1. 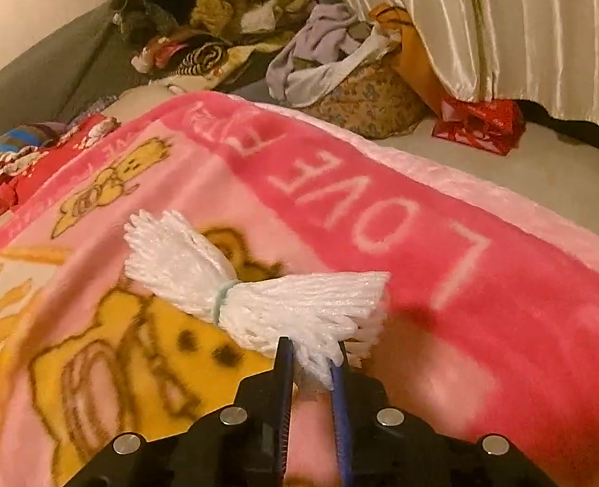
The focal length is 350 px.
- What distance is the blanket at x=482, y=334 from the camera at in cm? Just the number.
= 13.0
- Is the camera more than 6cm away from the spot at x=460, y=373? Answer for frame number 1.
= yes
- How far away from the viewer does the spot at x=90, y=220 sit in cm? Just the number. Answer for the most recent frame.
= 35.2
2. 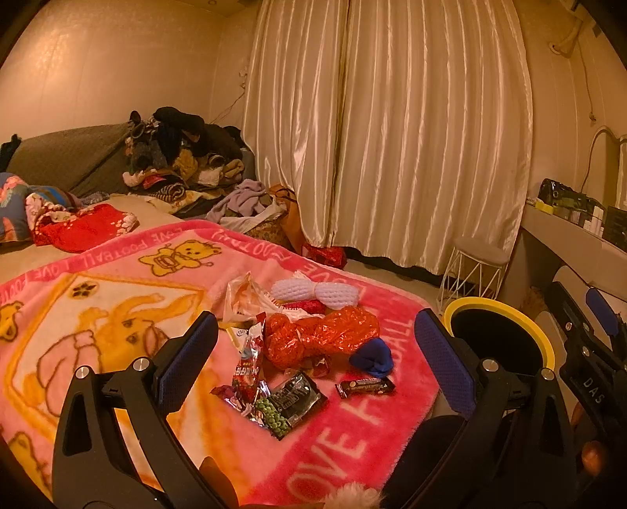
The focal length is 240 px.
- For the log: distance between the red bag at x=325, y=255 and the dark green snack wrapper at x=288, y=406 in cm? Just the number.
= 147.1
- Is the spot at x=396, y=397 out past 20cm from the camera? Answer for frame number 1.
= no
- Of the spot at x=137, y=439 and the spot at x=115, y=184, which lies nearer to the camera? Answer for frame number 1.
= spot at x=137, y=439
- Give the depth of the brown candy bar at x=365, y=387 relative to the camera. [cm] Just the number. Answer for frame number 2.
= 25.4
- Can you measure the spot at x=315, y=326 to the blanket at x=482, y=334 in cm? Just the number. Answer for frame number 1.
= 7.4
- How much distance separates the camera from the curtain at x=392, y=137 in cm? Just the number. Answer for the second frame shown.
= 134.7
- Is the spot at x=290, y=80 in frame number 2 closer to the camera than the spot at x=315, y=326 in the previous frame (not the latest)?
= no
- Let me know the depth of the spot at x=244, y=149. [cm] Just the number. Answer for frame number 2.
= 191.9
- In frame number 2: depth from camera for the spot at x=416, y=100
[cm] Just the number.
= 117.7
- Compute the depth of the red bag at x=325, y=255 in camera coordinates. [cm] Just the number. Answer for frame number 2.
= 167.1
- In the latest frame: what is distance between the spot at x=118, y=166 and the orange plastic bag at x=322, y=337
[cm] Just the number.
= 216.9
